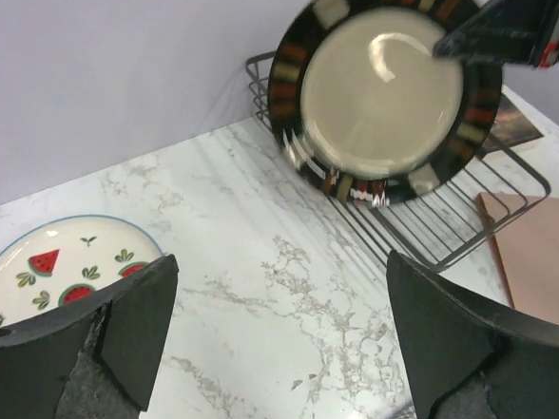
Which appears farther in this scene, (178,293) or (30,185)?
(30,185)

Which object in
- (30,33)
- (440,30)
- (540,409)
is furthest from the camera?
(30,33)

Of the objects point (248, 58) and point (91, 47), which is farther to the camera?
point (248, 58)

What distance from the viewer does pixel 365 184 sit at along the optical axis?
1.299ft

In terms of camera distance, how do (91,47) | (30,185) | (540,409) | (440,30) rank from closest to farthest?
1. (540,409)
2. (440,30)
3. (91,47)
4. (30,185)

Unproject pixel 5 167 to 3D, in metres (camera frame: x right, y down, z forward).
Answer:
(-0.337, -0.051, 0.459)

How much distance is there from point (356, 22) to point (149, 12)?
23.5 cm

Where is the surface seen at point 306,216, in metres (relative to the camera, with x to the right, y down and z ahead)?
(0.040, 0.010, 0.548)

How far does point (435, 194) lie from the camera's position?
0.607 metres

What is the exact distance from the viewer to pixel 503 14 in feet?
1.006

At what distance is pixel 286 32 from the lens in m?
0.338

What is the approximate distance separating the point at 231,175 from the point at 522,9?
1.314 feet

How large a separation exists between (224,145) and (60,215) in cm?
25.6

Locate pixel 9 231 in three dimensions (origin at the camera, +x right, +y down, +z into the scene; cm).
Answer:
(-34.2, 2.8, 47.3)

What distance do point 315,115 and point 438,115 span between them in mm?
124

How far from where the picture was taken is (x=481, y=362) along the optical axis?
0.076 m

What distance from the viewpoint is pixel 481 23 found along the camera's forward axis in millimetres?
317

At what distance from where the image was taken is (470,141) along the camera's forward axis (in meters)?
0.369

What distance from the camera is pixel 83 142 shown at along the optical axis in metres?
0.496

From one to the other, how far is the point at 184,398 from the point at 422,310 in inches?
14.18

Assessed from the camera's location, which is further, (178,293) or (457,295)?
(178,293)

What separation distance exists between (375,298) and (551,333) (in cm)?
43.5

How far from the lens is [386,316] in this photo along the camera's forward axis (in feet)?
1.560
